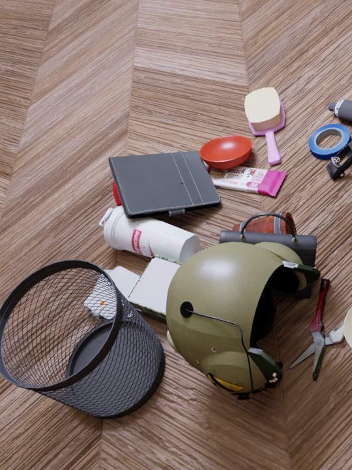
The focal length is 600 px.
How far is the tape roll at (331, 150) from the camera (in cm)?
132.0
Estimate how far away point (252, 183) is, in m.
1.323
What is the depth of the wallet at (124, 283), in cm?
122.5
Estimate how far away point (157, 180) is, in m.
1.276
